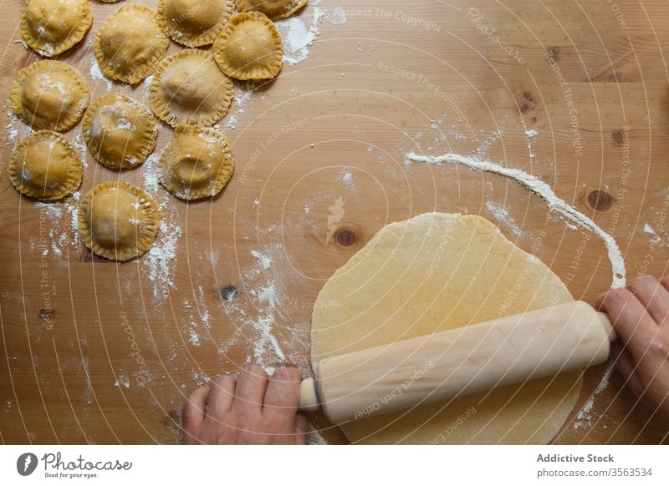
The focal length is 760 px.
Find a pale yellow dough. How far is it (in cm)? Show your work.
Location: (436, 301)
Endpoints: (366, 245), (549, 438)
Apparent size = √((549 − 366)² + (438 − 245)²) = 266 px
True size ≈ 20.3 cm
Depth = focal length × true size ÷ apparent size = 760 × 20.3 ÷ 266 = 58.0 cm
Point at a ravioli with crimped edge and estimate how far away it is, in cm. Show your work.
Location: (118, 220)
Endpoints: (79, 210), (157, 231)
Apparent size = √((157 − 79)² + (231 − 210)²) = 81 px
True size ≈ 6.5 cm
Depth = focal length × true size ÷ apparent size = 760 × 6.5 ÷ 81 = 61.0 cm
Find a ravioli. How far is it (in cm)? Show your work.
Location: (190, 89)
Endpoints: (150, 88), (232, 90)
Apparent size = √((232 − 150)² + (90 − 88)²) = 82 px
True size ≈ 6.6 cm
Depth = focal length × true size ÷ apparent size = 760 × 6.6 ÷ 82 = 61.2 cm
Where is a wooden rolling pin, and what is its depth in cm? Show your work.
Location: (458, 361)
Endpoints: (300, 398), (611, 328)
Apparent size = √((611 − 300)² + (398 − 328)²) = 319 px
True size ≈ 22.8 cm
Depth = focal length × true size ÷ apparent size = 760 × 22.8 ÷ 319 = 54.3 cm
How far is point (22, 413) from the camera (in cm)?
59.2
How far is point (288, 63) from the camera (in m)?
0.612
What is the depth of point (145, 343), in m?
0.595
